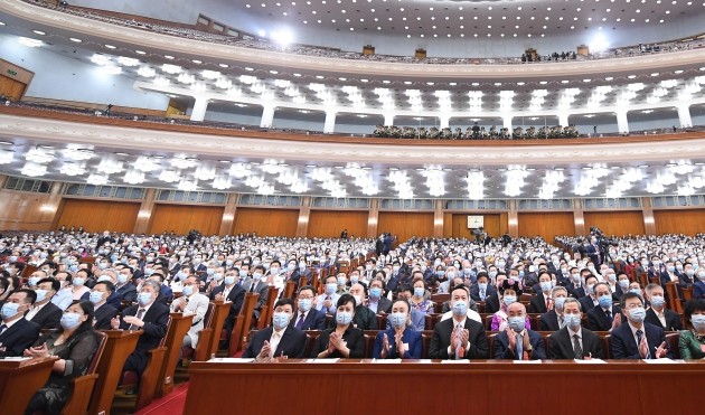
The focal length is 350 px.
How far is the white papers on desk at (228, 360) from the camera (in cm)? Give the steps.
Edge pixels: (207, 360), (254, 360)
Physical size: about 24.2 cm
Size in pixels = 254 - 207 = 47 px
Depth = focal length * physical size / size in pixels = 350 * 24.2 / 47 = 180.2 cm
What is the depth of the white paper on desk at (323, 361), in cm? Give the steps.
Edge pixels: (305, 361), (339, 360)
Physical size: about 17.7 cm
Size in pixels = sqrt((339 - 305)^2 + (361 - 360)^2) = 34 px
Depth = focal length * physical size / size in pixels = 350 * 17.7 / 34 = 182.2 cm
